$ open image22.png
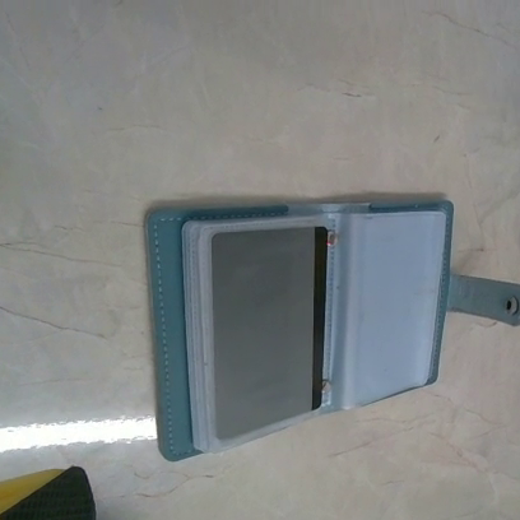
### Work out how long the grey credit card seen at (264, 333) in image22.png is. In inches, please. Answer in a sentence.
Judging from the image, the grey credit card seen at (264, 333) in image22.png is about 3.4 in long.

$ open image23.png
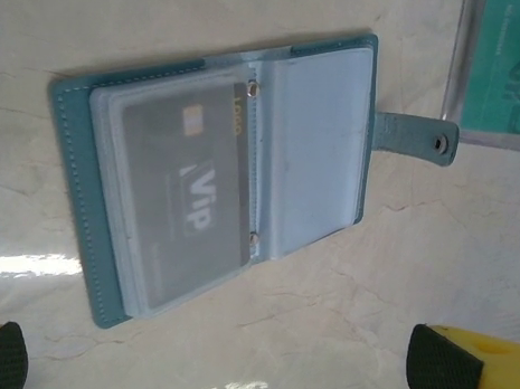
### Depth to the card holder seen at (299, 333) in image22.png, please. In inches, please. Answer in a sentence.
The card holder seen at (299, 333) in image22.png appears at a camera distance of 8.6 in.

